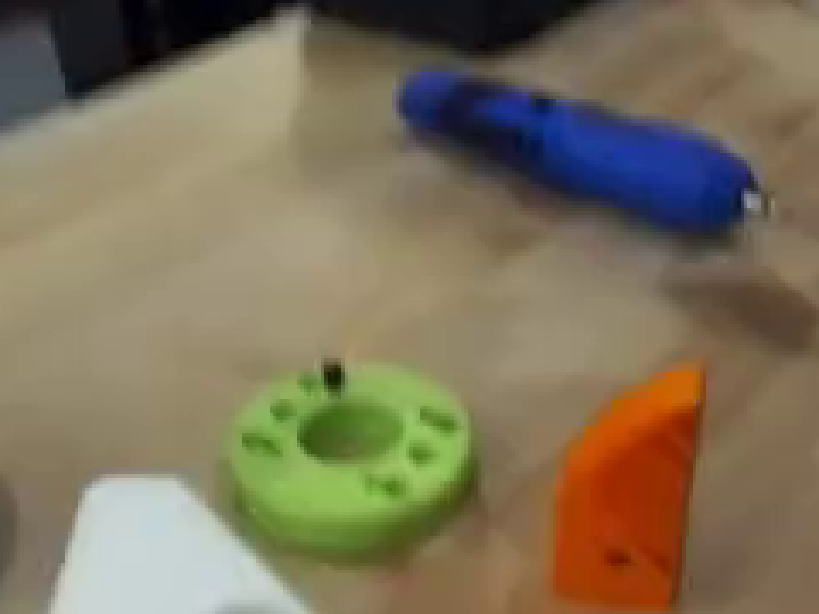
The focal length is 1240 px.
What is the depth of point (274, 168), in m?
0.669
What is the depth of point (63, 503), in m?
0.446
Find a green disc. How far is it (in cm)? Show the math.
Pixel: (346, 455)
Endpoints: (236, 490), (468, 432)
Span in pixels = √((468 - 236)² + (490 - 432)²) = 239 px
Real span ≈ 8.4 cm
Distance = focal length × real span / span in pixels = 1240 × 8.4 / 239 = 43.6 cm
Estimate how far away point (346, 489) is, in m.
0.418
